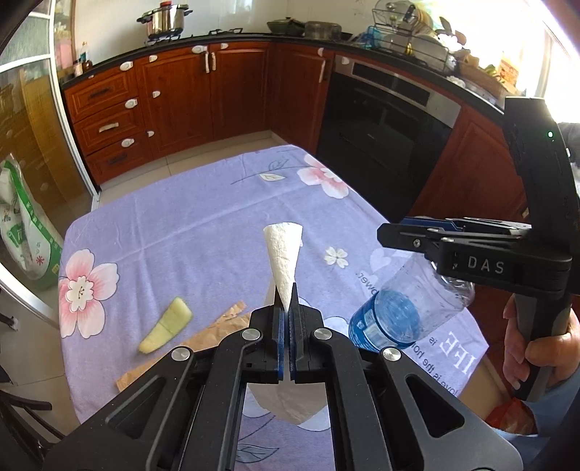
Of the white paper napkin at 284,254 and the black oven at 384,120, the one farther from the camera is the black oven.
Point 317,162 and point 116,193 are 124.7 cm apart.
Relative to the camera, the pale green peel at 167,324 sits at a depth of 22.8 cm.
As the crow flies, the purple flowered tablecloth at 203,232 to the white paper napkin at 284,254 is 25.4 cm.
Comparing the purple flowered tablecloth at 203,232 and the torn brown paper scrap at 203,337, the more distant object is the purple flowered tablecloth.
